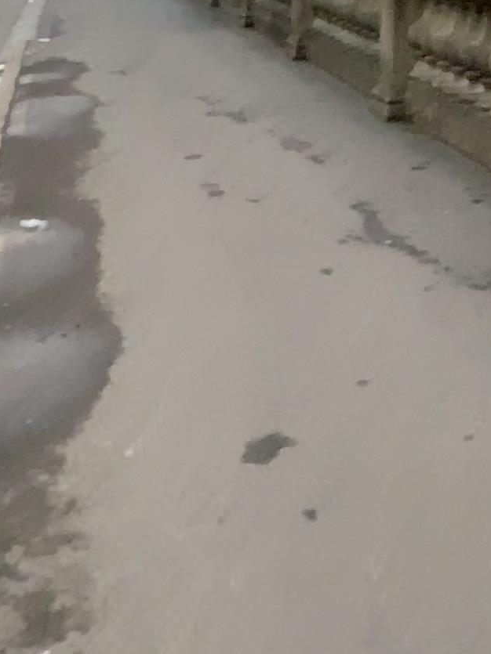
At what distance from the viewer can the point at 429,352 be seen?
3.95 m

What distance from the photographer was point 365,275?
464 cm

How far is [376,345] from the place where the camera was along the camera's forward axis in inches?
158

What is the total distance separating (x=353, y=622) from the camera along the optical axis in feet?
8.46

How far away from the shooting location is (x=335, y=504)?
3046 millimetres

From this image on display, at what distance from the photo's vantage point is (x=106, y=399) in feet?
12.2

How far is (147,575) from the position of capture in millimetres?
2763
